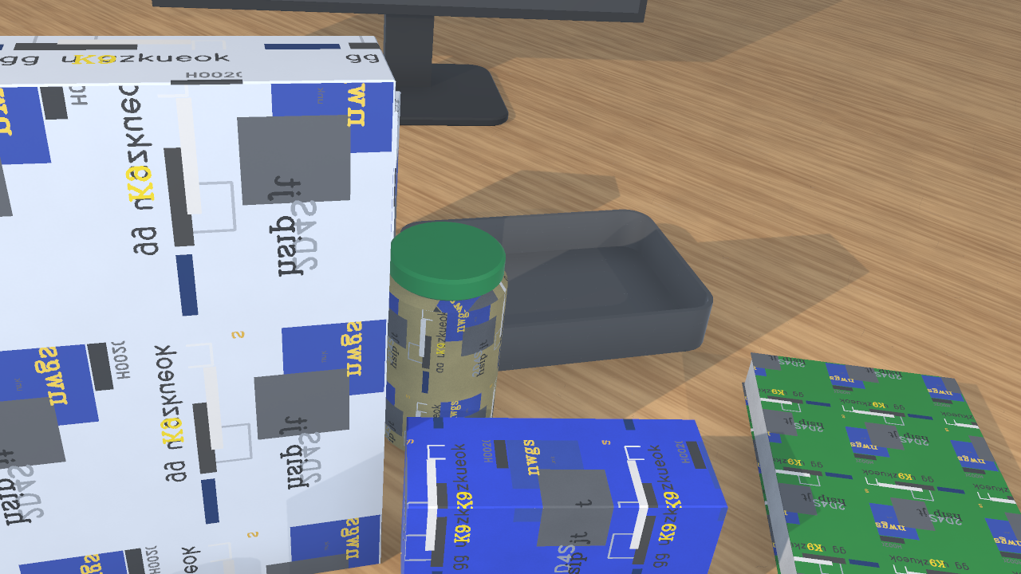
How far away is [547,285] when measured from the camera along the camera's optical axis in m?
0.82

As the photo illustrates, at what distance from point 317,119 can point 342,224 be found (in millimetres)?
52

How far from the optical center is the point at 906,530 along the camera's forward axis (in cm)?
58.0

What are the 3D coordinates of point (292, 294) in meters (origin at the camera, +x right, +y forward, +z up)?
(-0.100, 0.438, -0.003)

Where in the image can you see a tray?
(593, 285)

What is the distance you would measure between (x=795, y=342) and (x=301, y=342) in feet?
1.55

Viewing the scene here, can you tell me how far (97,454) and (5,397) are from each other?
52mm

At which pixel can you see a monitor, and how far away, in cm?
(413, 45), 111.2 cm

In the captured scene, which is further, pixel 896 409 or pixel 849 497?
pixel 896 409

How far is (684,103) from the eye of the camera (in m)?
1.21

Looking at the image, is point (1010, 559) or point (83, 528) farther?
point (1010, 559)

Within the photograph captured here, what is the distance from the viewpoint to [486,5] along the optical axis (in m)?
1.09

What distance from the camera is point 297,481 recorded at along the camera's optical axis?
0.50 meters

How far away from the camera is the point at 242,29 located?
1.27 m

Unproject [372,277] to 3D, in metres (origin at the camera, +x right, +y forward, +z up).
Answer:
(-0.064, 0.445, 0.005)

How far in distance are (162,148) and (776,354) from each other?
21.10 inches

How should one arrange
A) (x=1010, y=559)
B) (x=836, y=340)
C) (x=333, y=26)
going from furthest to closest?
(x=333, y=26)
(x=836, y=340)
(x=1010, y=559)

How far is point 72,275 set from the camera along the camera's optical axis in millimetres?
403

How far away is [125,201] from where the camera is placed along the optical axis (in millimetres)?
392
